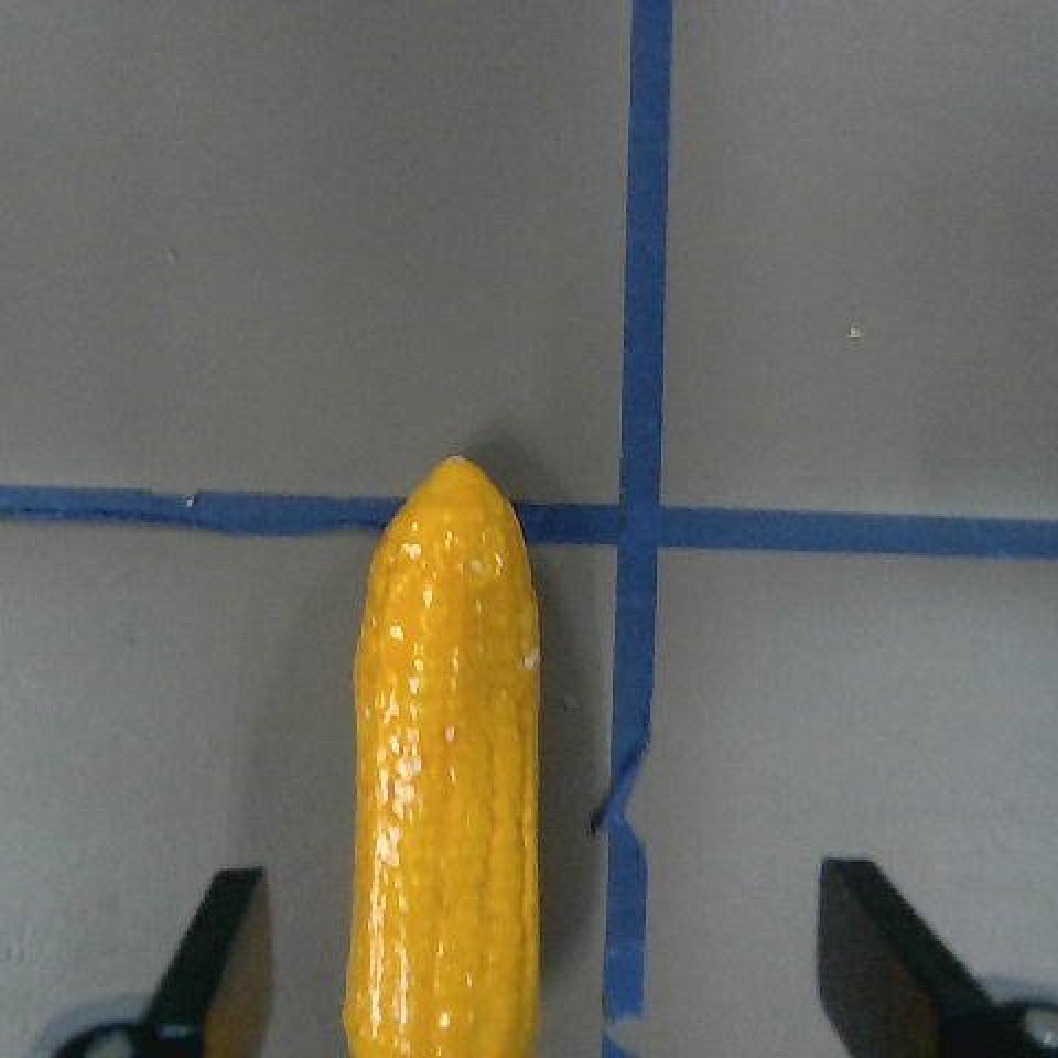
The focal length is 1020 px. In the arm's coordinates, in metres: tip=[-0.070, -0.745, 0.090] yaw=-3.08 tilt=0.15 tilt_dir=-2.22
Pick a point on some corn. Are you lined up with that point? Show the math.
Corn: at (441, 975)
Spot straight below the gripper: (503, 826)
Gap right in the picture ≈ -0.013 m
Gap up in the picture ≈ -0.028 m
Picture right, in the arm's axes = (cos(yaw), sin(yaw)) = (cos(-3.08), sin(-3.08)) = (-0.998, -0.062)
Picture up, in the arm's axes = (-sin(yaw), cos(yaw)) = (0.062, -0.998)
Move = gap right * picture right + gap up * picture up = -0.013 * (-0.998, -0.062) + (-0.028) * (0.062, -0.998) = (0.011, 0.029) m
New position = tip + move = (-0.070, -0.745) + (0.011, 0.029) = (-0.059, -0.716) m
Length of the move = sqrt(0.011^2 + 0.029^2) = 0.031 m
Lined up (within 0.02 m)? 0.031 >= 0.02, so no
